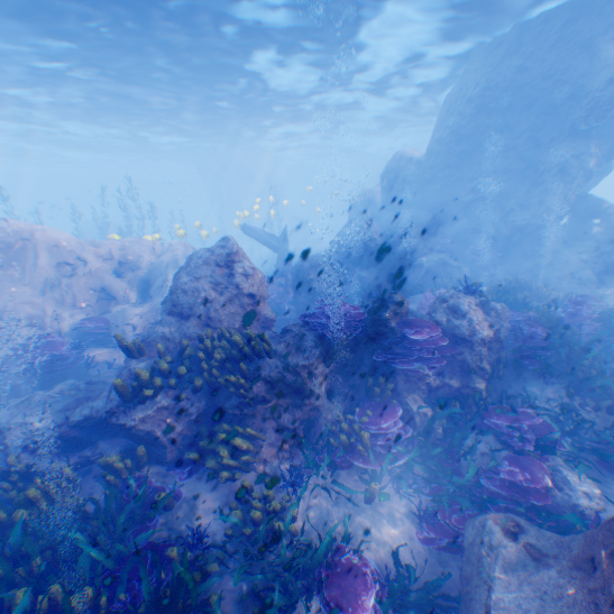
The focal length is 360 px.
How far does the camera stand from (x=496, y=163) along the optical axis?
61.4 ft

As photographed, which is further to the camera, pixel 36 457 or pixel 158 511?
pixel 36 457

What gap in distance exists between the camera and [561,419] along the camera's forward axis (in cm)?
742

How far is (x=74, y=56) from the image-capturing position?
18579 millimetres

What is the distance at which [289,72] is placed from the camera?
21512 millimetres

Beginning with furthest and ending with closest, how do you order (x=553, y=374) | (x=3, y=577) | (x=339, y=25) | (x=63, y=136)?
(x=63, y=136)
(x=339, y=25)
(x=553, y=374)
(x=3, y=577)

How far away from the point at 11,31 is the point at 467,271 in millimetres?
22689

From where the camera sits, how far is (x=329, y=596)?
15.5 feet

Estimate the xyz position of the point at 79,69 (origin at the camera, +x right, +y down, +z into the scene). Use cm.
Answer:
(-1197, -1246, 2013)

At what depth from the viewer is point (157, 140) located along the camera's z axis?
134 ft

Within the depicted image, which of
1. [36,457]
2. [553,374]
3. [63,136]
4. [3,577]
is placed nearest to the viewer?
[3,577]

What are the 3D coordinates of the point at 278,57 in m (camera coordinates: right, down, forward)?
(-1.41, -12.80, 19.39)

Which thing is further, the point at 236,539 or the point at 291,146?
the point at 291,146

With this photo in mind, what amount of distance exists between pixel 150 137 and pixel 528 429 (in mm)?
42848

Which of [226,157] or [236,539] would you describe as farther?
[226,157]

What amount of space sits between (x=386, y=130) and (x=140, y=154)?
32425 mm

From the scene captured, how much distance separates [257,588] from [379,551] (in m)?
2.07

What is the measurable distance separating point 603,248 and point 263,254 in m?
34.5

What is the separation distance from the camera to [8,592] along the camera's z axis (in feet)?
13.9

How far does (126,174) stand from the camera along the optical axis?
7564 cm

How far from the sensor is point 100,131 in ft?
116

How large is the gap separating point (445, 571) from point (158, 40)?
71.8 feet

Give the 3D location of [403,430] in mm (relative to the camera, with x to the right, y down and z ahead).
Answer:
(1987, 2547, 7160)
